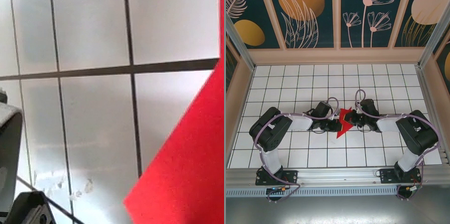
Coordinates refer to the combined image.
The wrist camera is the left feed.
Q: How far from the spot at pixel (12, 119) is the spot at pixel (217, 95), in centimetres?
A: 5.8 cm
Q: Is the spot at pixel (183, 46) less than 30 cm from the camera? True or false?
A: true
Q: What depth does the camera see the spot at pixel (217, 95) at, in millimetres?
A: 85 mm
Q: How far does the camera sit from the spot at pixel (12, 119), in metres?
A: 0.114 m
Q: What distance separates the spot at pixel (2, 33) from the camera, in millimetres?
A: 402 mm
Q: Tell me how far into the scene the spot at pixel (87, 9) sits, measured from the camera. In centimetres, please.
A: 22.1 cm
